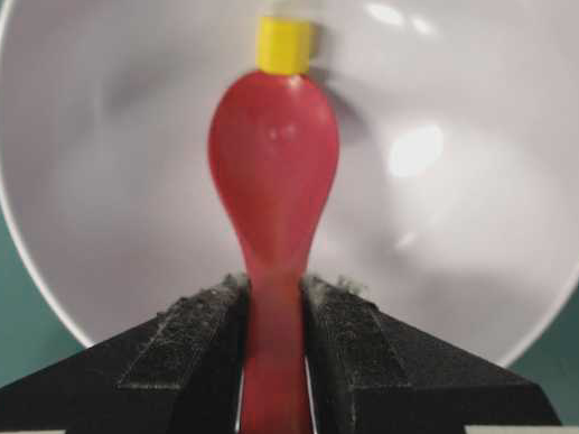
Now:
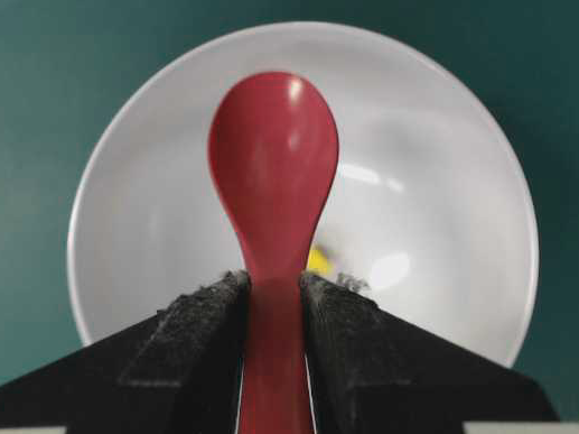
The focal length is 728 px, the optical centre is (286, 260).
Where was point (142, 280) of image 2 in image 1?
[104, 171]
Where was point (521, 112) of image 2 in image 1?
out of view
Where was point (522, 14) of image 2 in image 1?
out of view
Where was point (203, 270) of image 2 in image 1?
[184, 152]
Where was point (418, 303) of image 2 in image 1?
[457, 184]
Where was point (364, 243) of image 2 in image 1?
[388, 108]
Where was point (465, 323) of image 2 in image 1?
[519, 213]
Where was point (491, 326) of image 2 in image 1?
[554, 219]
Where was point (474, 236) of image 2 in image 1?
[534, 96]
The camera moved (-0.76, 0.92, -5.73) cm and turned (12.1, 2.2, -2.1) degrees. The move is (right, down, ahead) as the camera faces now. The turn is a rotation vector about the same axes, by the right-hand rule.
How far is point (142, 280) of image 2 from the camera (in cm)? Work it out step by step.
Match in image 1: (104, 171)
Lens distortion: small
Without the rotation = (104, 171) rotated by (-12.1, -2.2, 2.1) degrees = (75, 318)
Parallax in x = 75 - 142 = -67 px
Pixels from centre = 75 - 286 = -211 px
Depth = (focal length * move right - pixels from centre * move ahead) / parallax = (728 * (-0.76) - (-211) * (-5.73)) / (-67) = (-553.28 - 1209.03) / (-67) = -1762.31 / (-67) = 26.3 cm
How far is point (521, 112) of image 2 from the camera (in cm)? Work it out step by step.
Match in image 1: out of view, so can't triangulate
Depth: about 29.3 cm
